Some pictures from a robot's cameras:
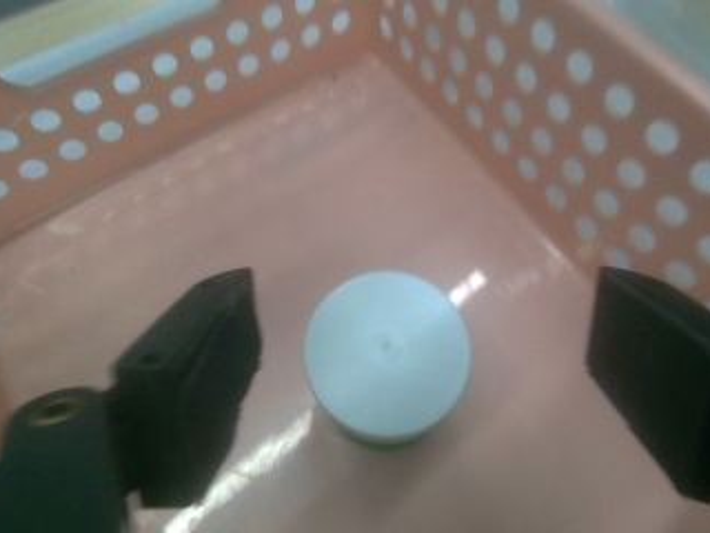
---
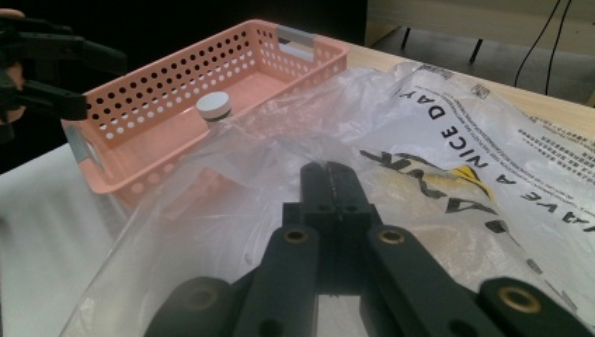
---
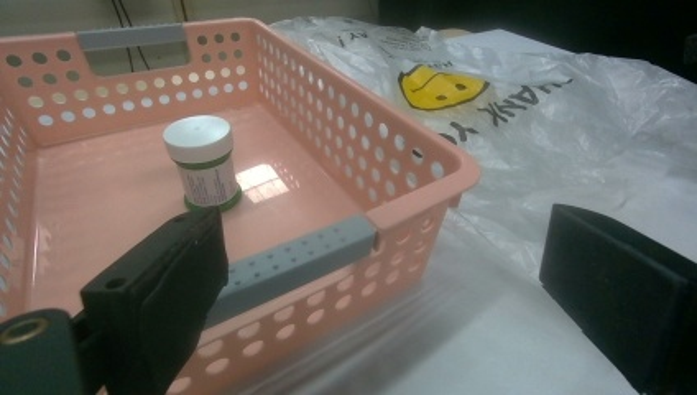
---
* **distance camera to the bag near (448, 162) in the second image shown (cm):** 27.2
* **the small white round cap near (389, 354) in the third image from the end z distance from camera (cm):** 11.4
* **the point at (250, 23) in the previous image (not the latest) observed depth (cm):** 46.8
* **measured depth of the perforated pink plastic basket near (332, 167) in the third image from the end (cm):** 20.2
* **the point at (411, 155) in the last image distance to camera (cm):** 19.2
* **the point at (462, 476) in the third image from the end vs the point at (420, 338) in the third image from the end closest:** point at (420, 338) in the third image from the end
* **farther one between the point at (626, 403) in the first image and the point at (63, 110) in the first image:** point at (63, 110) in the first image
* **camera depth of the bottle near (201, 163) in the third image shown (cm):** 21.7
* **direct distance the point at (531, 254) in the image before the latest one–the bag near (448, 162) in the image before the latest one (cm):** 9.3
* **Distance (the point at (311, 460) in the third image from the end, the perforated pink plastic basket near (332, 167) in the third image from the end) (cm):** 11.4
